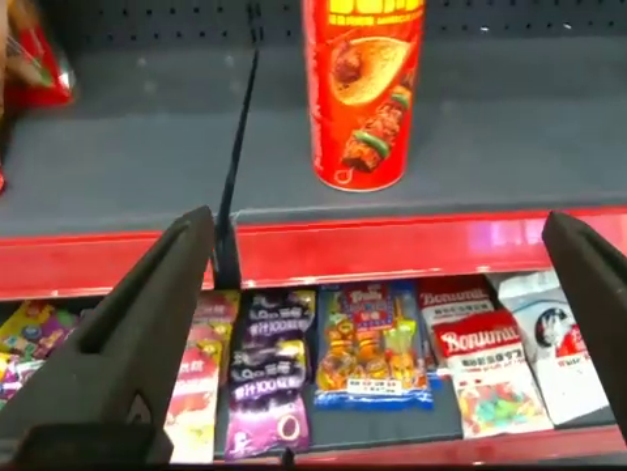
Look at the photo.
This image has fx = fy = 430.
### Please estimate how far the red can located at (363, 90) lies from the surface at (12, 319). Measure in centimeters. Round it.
72 centimeters

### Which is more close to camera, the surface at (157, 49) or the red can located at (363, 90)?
the red can located at (363, 90)

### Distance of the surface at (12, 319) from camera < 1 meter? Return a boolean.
true

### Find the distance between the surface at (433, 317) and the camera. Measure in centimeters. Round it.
65 centimeters

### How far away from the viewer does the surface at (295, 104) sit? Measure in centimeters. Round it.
38 centimeters

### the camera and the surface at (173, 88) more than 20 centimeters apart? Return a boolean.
true

